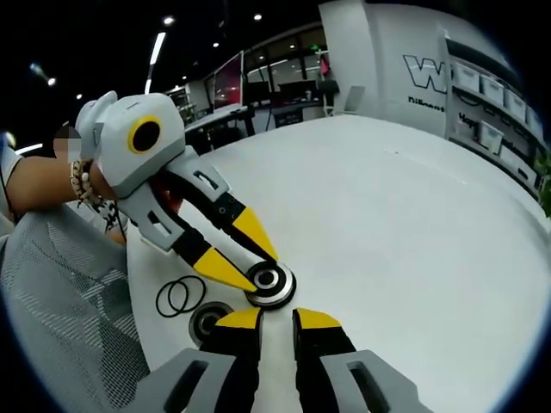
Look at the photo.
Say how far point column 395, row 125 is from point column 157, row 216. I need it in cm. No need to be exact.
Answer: 104
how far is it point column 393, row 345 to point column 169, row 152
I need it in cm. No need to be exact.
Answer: 23
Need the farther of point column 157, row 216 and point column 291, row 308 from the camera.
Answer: point column 291, row 308
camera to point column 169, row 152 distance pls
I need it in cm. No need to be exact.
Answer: 12
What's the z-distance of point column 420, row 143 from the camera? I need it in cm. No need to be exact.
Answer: 47
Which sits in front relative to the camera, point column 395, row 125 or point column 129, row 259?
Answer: point column 129, row 259
